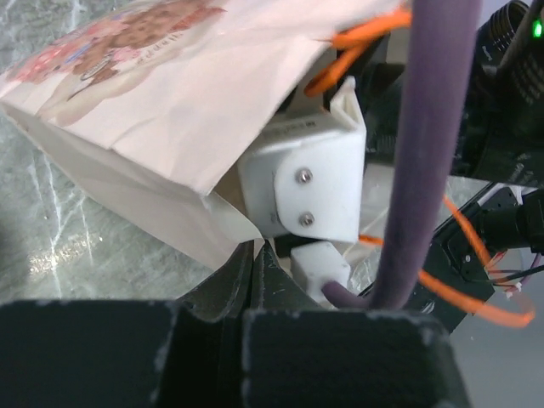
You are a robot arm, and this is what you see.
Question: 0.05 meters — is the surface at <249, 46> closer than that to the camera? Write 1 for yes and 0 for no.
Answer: 0

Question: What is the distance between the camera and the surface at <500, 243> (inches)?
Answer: around 19.3 inches

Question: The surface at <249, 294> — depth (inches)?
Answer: around 3.4 inches

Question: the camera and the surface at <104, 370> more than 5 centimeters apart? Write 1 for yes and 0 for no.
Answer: 0

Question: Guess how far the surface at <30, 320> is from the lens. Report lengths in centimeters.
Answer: around 3.2 centimeters

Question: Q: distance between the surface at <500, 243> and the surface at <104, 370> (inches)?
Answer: around 23.0 inches

